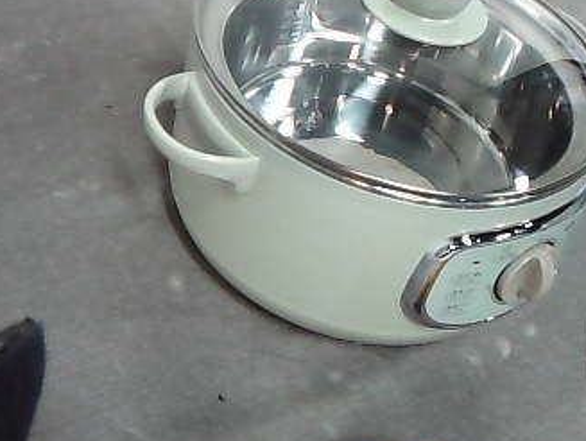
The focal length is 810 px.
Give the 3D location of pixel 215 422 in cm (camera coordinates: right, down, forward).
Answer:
(-4.0, 10.4, 43.0)

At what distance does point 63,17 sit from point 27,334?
0.55 metres

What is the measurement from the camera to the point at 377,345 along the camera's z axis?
0.46m

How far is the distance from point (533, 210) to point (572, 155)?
5.7 centimetres

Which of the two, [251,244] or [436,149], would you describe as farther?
[436,149]

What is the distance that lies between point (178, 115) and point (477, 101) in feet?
0.71

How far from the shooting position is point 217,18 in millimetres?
437

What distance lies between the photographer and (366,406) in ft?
1.49

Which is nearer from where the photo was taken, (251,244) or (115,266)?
(251,244)

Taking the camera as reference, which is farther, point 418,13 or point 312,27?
point 312,27

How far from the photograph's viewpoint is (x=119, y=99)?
579 mm

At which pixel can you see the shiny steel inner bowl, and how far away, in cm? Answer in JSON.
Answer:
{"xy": [395, 112], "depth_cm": 55.7}

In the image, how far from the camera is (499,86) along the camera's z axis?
532mm

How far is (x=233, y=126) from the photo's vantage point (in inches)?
15.52

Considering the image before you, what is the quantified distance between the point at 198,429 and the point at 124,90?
267mm

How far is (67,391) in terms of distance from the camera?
0.43 metres

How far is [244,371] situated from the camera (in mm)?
453

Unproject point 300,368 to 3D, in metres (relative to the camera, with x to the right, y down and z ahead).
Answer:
(0.004, 0.083, 0.462)
